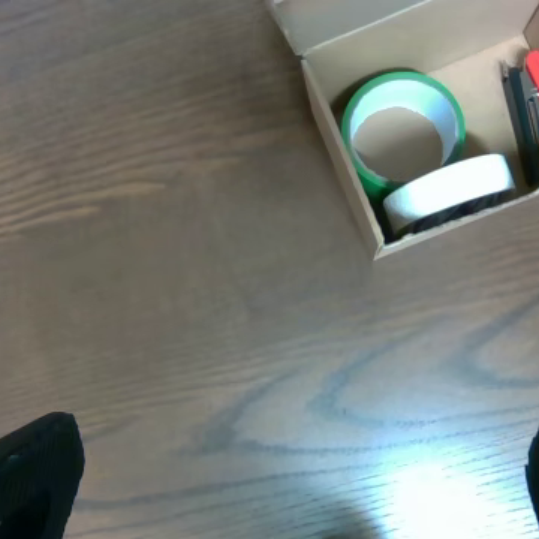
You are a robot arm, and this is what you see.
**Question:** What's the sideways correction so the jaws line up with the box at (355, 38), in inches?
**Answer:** right by 1.4

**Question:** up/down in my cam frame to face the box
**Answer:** up

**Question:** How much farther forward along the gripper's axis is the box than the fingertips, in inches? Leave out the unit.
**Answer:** 11.3

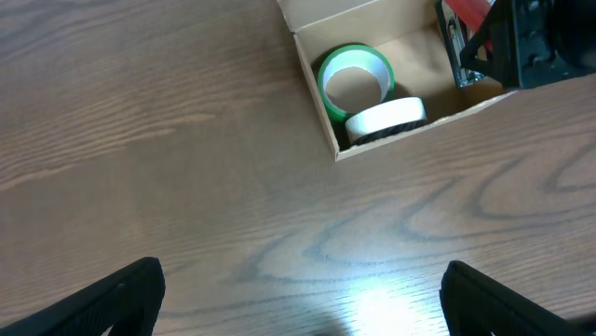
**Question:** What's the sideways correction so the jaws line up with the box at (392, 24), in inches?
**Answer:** right by 4.4

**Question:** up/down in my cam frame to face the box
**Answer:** up

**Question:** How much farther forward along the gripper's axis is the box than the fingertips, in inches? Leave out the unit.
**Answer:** 13.2

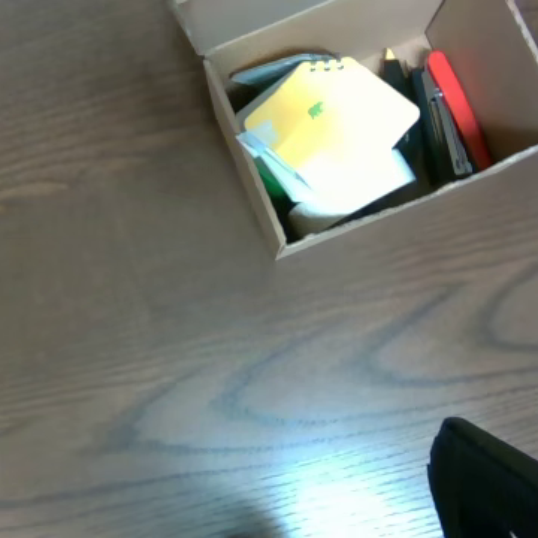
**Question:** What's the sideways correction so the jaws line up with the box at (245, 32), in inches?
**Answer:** right by 1.1

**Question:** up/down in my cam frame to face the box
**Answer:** up

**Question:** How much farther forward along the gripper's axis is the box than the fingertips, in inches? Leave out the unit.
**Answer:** 11.0

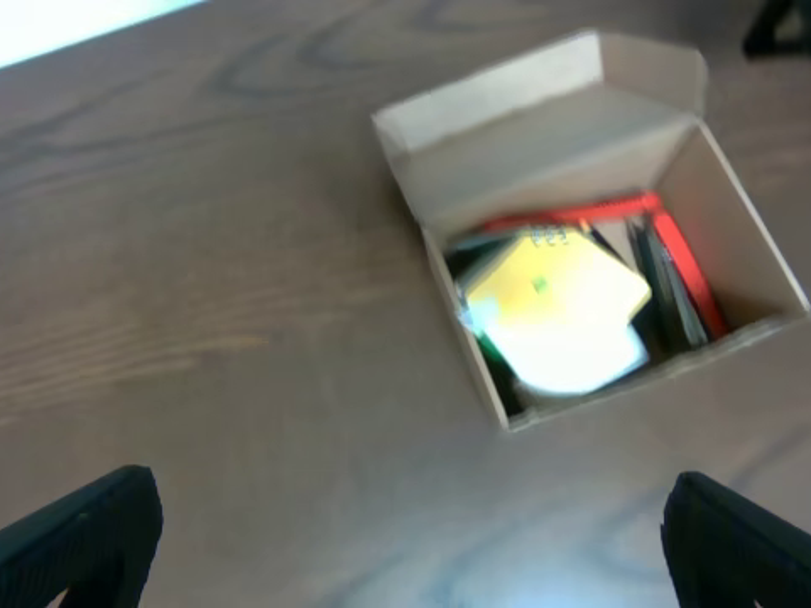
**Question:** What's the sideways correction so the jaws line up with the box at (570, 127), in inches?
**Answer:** right by 4.6

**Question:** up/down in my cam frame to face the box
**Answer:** up

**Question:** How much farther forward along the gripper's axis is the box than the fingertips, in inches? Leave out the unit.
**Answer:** 13.4

